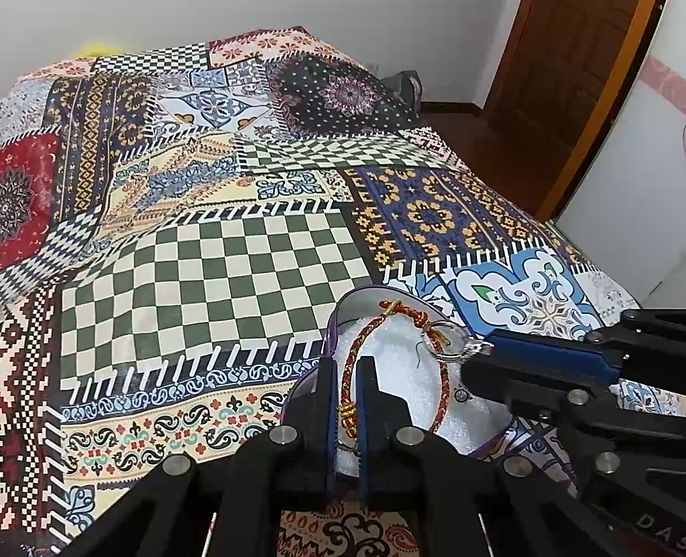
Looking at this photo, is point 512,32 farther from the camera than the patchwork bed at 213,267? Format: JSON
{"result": true}

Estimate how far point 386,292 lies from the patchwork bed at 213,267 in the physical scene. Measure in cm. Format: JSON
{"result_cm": 10.4}

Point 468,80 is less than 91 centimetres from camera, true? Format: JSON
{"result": false}

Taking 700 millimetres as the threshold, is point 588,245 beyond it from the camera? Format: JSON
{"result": true}

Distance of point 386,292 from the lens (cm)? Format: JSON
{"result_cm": 17.6}

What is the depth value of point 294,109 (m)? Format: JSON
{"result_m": 0.513}

